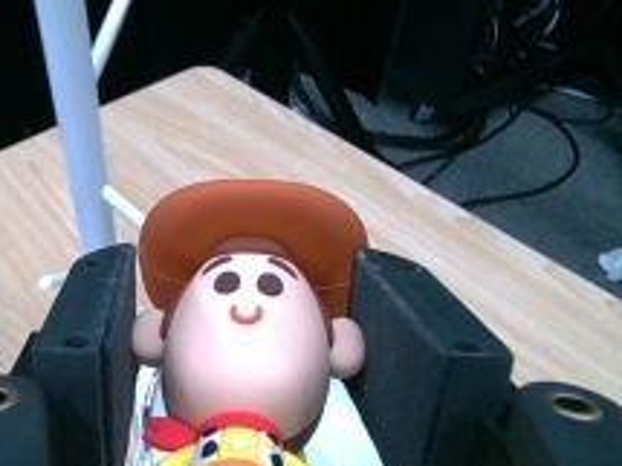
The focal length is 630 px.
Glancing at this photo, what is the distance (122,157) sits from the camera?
21.82 inches

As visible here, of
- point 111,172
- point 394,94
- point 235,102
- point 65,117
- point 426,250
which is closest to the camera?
point 65,117

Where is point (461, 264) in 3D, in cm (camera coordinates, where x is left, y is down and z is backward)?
(-10.7, 2.4, -48.9)

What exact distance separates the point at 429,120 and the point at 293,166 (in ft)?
4.009

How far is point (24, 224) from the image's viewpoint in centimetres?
48.1

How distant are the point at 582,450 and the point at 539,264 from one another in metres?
0.453

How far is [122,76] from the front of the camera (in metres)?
1.227

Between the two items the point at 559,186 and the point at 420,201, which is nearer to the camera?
the point at 420,201

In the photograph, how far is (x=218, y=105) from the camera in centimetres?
62.4

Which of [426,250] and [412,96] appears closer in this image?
[426,250]

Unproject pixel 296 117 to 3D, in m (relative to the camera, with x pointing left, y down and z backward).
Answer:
(0.017, -0.110, -0.618)

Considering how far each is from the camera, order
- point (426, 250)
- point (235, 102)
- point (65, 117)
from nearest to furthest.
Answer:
1. point (65, 117)
2. point (426, 250)
3. point (235, 102)

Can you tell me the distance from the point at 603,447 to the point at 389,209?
0.465m

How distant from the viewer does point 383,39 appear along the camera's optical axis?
1.651 metres

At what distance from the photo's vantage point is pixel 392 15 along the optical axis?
162.0 centimetres

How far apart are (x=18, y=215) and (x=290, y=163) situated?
0.237m

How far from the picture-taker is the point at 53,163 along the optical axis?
0.540 metres

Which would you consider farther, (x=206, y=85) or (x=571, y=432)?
(x=206, y=85)

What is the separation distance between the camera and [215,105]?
62.4 centimetres

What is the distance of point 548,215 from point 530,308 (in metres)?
1.158

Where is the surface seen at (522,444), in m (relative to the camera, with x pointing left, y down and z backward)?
(-0.022, 0.022, -0.070)

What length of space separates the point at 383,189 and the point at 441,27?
43.52 inches

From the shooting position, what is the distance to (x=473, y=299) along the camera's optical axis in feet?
1.525
